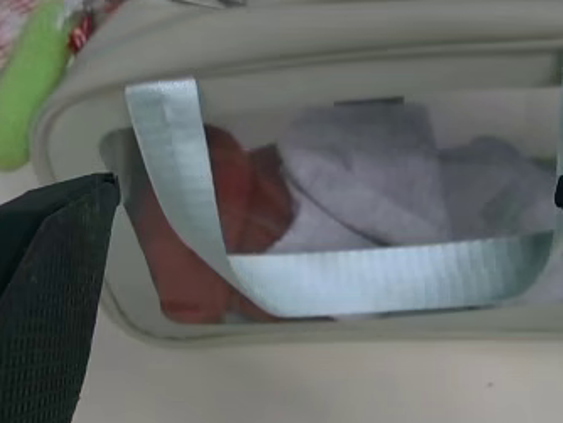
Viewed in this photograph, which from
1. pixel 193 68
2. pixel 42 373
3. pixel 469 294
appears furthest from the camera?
pixel 469 294

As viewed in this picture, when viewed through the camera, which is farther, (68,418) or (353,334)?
(353,334)

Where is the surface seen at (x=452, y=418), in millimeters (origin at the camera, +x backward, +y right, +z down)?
(-272, 68, 82)

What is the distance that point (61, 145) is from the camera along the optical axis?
22.9cm

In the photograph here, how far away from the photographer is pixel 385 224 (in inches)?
10.04

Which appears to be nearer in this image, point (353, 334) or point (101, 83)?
point (101, 83)

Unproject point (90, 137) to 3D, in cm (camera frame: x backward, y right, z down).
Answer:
(-22.7, -6.5, -2.5)

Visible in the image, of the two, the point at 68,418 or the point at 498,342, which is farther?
the point at 498,342

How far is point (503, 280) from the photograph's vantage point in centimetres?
25.4

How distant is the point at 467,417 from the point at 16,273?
9.36 inches

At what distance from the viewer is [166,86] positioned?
209 mm

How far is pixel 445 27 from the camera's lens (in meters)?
0.195

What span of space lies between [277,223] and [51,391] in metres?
0.180

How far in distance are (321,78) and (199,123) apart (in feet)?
0.139

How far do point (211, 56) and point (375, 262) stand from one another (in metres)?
0.102

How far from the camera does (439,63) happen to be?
0.200 metres

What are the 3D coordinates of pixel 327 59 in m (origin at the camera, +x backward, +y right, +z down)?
(-0.202, 0.014, -0.046)

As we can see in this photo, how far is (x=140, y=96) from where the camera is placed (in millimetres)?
211

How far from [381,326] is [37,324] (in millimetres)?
240

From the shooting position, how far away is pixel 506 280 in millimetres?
254

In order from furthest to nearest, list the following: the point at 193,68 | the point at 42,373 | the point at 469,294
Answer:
the point at 469,294, the point at 193,68, the point at 42,373

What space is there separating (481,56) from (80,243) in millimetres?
149

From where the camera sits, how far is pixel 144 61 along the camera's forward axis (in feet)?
0.691
